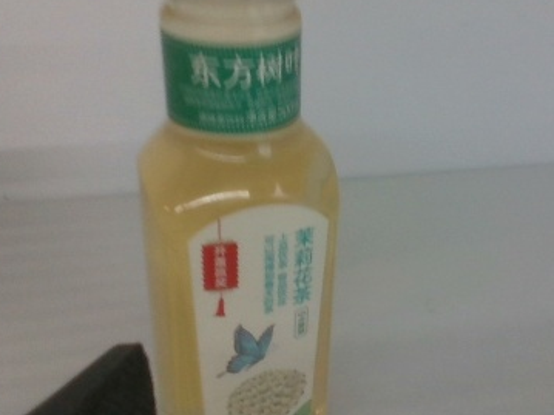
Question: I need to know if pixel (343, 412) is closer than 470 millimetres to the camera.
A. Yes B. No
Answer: A. Yes

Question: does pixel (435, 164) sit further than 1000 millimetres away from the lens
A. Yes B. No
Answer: B. No

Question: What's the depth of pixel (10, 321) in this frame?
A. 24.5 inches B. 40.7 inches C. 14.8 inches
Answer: C. 14.8 inches

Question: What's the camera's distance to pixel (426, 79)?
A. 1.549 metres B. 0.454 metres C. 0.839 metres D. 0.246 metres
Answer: B. 0.454 metres

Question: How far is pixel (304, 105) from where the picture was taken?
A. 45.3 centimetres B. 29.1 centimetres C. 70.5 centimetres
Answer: A. 45.3 centimetres

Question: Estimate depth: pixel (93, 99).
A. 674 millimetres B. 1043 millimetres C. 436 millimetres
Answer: C. 436 millimetres

